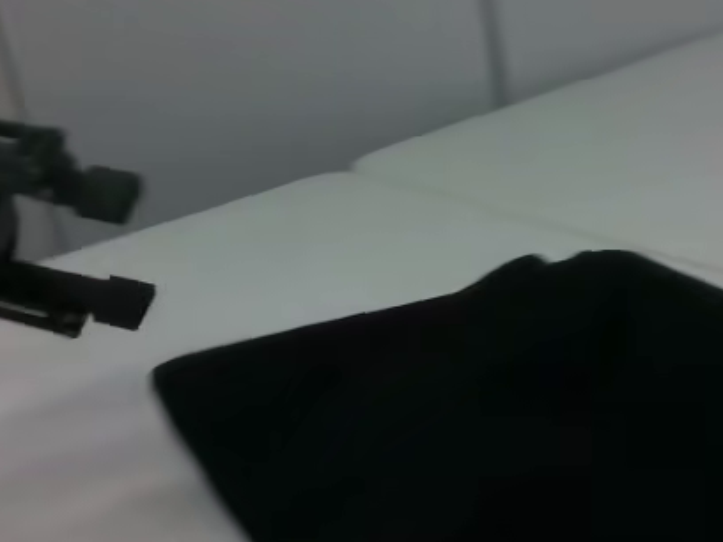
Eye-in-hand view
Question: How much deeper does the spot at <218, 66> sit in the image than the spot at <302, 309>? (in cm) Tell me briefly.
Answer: With the spot at <302, 309> set to zero depth, the spot at <218, 66> sits at 28.5 cm.

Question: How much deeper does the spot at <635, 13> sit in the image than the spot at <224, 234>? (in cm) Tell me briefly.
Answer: With the spot at <224, 234> set to zero depth, the spot at <635, 13> sits at 28.1 cm.

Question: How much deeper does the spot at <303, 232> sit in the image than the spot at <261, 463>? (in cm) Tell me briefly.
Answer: With the spot at <261, 463> set to zero depth, the spot at <303, 232> sits at 27.8 cm.

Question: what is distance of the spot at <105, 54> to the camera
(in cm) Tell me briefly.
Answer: The spot at <105, 54> is at a depth of 82.5 cm.

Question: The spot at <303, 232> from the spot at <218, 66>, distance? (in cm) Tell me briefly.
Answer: distance from the spot at <303, 232> to the spot at <218, 66> is roughly 22.8 cm

